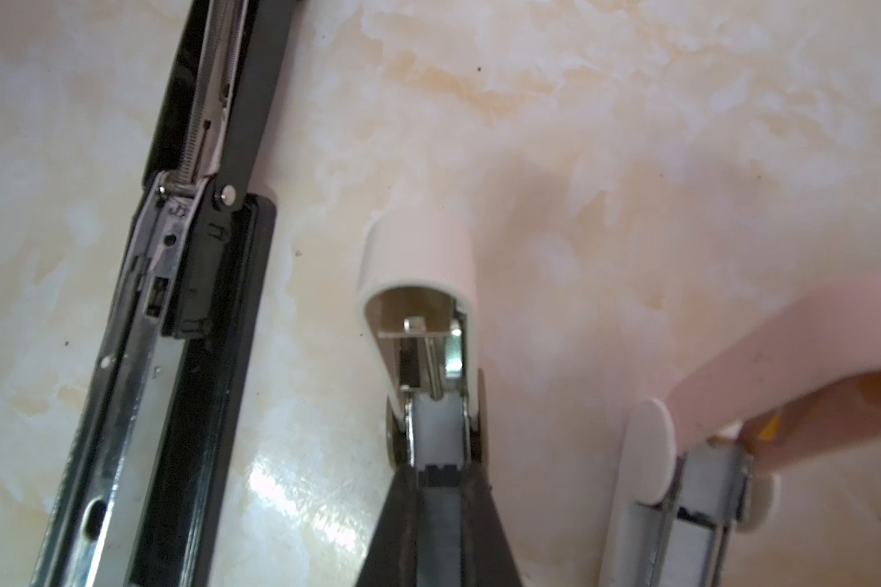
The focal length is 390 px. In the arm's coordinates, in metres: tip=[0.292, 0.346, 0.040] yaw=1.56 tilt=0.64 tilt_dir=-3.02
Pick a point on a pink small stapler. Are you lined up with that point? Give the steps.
Pink small stapler: pixel (819, 367)
Where the gripper would land if lowered straight down: (430, 485)
Gap right in the picture: about 0.067 m
Gap up in the picture: about 0.029 m
Picture right, in the arm's axes = (cos(yaw), sin(yaw)) = (cos(1.56), sin(1.56)) = (0.011, 1.000)
Picture up, in the arm's axes = (-sin(yaw), cos(yaw)) = (-1.000, 0.011)
Move = gap right * picture right + gap up * picture up = 0.067 * (0.011, 1.000) + 0.029 * (-1.000, 0.011) = (-0.028, 0.067) m
New position = tip + move = (0.292, 0.346) + (-0.028, 0.067) = (0.264, 0.413) m
Distance to move = sqrt((-0.028)^2 + 0.067^2) = 0.073 m
Lined up (within 0.02 m)? 0.073 >= 0.02, so no
